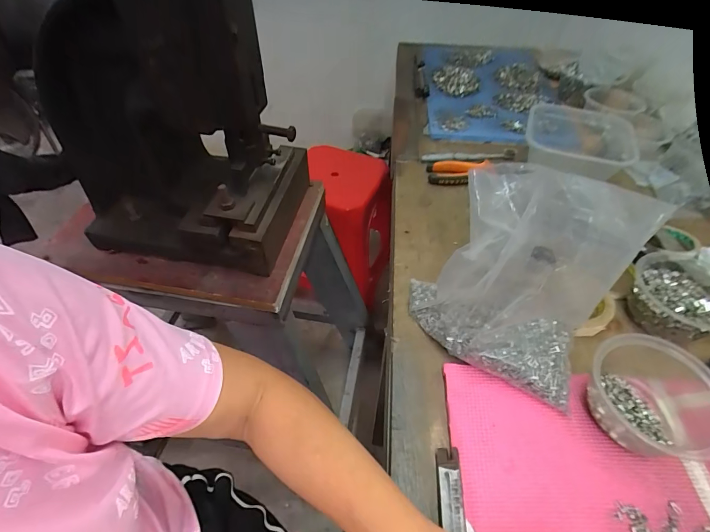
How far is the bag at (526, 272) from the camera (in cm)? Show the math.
Edge pixels: (579, 175), (474, 366)
Actual size: about 23.1 cm
Apparent size = sqrt((579 - 474)^2 + (366 - 175)^2) = 218 px
Focal length: about 370 px
Depth = focal length * actual size / apparent size = 370 * 23.1 / 218 = 39.2 cm
